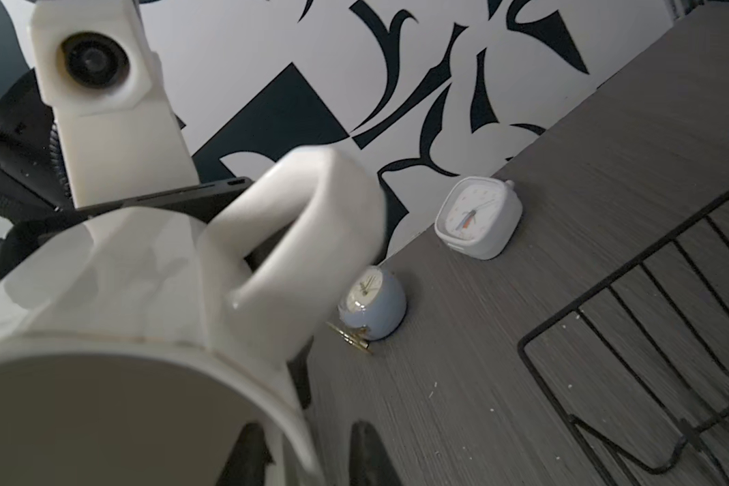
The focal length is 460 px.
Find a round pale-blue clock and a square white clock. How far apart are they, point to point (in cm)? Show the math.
Round pale-blue clock: pixel (372, 305), depth ≈ 57.0 cm
Square white clock: pixel (477, 217), depth ≈ 56.4 cm
Difference across the image ≈ 16.5 cm
Depth difference = 57.0 − 56.4 = 0.6 cm
Distance = √(difference across the image² + depth difference²) = √(16.5² + 0.6²) = 16.5 cm
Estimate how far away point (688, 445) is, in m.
0.325
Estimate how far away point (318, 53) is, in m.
0.626
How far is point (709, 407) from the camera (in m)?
0.321
